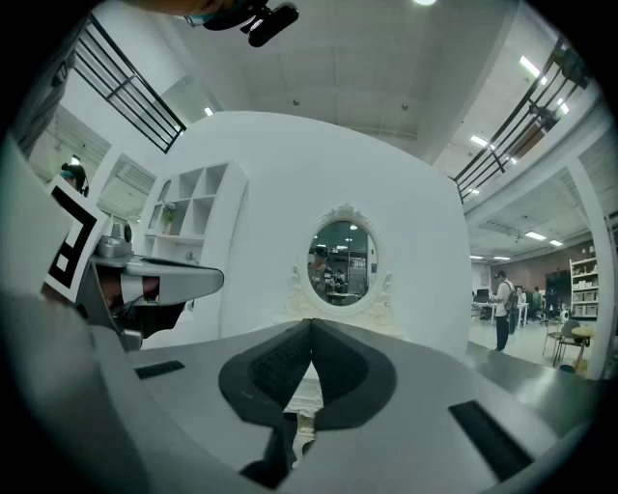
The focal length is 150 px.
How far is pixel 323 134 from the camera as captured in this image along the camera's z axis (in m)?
1.21

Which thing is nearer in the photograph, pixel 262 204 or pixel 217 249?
pixel 217 249

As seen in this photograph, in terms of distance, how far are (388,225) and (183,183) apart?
6.126 ft

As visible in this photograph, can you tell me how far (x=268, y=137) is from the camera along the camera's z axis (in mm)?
1283

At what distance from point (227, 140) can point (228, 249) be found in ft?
4.63

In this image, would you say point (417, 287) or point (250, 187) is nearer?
point (417, 287)

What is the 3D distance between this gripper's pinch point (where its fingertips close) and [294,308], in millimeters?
806

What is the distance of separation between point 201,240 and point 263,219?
45.2 cm

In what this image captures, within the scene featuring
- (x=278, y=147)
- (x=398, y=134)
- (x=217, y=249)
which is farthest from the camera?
(x=398, y=134)

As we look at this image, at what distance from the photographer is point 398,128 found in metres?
3.36

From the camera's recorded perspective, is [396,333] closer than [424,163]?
Yes

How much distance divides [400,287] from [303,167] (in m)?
1.14

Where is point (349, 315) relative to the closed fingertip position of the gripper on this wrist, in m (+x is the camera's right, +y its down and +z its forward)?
(0.218, 0.343, 0.691)

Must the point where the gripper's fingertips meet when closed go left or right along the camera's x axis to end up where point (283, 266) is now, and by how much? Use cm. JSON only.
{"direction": "left", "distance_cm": 18.6}

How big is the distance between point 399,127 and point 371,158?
14.009 feet

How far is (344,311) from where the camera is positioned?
0.80 meters

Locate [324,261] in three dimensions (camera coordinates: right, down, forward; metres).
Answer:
(0.076, 0.087, 0.921)

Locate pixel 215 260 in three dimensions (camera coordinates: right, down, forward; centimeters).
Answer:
(-66.8, 8.0, 89.4)

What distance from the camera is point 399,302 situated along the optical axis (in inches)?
31.35

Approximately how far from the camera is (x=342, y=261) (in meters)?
0.91

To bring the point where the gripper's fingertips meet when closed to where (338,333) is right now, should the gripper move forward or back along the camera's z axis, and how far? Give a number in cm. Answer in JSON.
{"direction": "back", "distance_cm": 2.2}

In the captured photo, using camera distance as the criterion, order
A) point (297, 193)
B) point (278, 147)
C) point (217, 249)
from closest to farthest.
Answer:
point (217, 249), point (297, 193), point (278, 147)

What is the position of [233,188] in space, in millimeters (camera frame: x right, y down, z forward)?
(-617, -463, 1000)

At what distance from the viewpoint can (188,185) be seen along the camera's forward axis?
44.64 inches

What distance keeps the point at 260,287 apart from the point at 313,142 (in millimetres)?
1330

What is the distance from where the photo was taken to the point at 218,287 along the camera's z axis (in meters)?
0.14

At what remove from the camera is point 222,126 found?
149.6cm
